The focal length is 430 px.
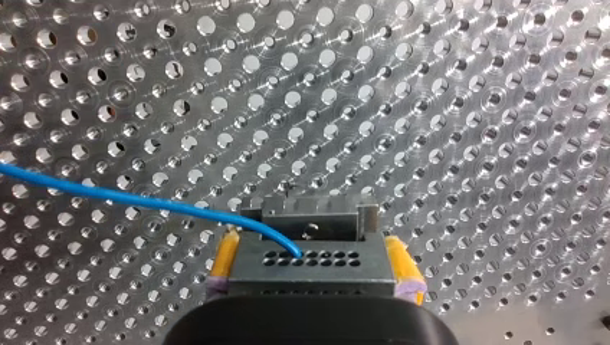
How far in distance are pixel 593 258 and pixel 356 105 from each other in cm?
18.7

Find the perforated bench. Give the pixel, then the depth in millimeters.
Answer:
[466, 108], 237 millimeters

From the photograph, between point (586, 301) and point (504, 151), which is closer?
point (504, 151)

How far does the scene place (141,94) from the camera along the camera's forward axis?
0.226 metres

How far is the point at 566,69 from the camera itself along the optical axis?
0.231m

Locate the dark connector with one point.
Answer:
[310, 260]

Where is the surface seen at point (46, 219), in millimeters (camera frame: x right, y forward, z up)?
(-151, 252, -20)

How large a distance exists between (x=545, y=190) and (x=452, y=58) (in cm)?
10.1

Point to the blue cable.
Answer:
[108,194]

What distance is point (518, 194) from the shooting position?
258mm

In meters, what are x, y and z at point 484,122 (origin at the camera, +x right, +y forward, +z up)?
(0.098, 0.240, 0.034)

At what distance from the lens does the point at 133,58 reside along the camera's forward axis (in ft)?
0.718

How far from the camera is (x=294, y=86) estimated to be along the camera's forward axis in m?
0.228

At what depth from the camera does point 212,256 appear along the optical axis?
0.265 meters

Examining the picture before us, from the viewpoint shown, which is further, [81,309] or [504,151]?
[81,309]

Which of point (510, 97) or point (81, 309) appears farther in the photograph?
point (81, 309)

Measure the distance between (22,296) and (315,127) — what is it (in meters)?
0.213

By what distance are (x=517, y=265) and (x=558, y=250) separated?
0.027 meters

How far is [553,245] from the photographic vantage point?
0.273m

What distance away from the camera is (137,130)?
0.233 metres
